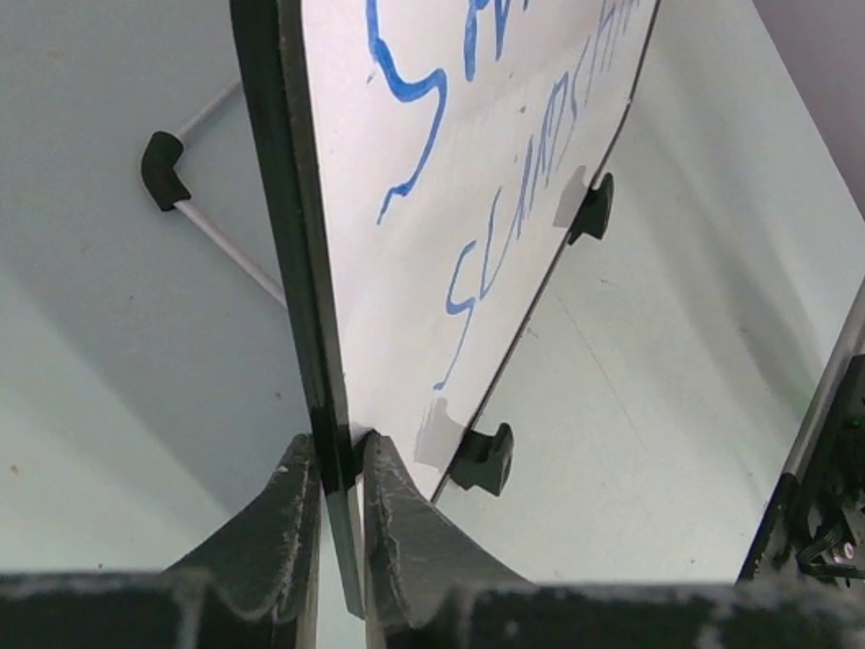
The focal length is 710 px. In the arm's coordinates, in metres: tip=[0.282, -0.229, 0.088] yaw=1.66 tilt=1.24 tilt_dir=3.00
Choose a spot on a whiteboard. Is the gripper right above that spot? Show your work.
Whiteboard: pixel (467, 68)
Where the gripper would land: (195, 494)
Offset right in the image ≈ -0.006 m (as if seen from straight overhead; perspective puts the point's pixel right of the landing spot)
Offset up in the image ≈ 0.062 m
Image right, in the arm's axes = (cos(yaw), sin(yaw)) = (cos(1.66), sin(1.66)) = (-0.089, 0.996)
Image up, in the arm's axes = (-sin(yaw), cos(yaw)) = (-0.996, -0.089)
Move = offset right * image right + offset up * image up = -0.006 * (-0.089, 0.996) + 0.062 * (-0.996, -0.089) = (-0.061, -0.011) m
New position = tip + move = (0.282, -0.229) + (-0.061, -0.011) = (0.221, -0.240) m
Length of the move = sqrt((-0.061)^2 + (-0.011)^2) = 0.062 m
Lined up (within 0.02 m)? 0.062 >= 0.02, so no
